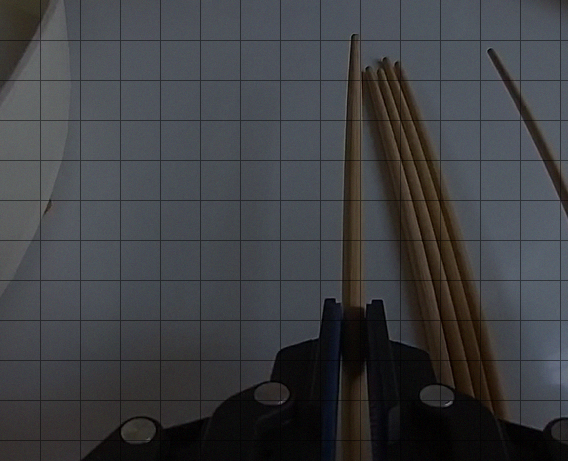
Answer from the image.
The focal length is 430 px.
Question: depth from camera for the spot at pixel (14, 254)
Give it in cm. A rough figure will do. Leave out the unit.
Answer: 15

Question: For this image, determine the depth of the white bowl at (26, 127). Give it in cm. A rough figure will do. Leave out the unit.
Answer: 13

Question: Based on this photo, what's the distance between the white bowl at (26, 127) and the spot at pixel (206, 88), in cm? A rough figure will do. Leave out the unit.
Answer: 11

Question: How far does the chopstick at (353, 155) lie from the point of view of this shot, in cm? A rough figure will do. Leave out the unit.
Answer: 16

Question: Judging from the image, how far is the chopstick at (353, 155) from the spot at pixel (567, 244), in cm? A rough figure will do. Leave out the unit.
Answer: 13

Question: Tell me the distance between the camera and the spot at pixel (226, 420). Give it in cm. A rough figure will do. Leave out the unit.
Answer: 7

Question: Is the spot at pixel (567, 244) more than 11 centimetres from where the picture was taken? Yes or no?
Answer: yes

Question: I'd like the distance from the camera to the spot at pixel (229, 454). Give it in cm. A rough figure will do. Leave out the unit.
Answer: 6

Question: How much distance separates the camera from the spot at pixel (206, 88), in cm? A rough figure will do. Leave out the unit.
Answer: 23

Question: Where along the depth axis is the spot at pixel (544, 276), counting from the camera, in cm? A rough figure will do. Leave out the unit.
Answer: 19

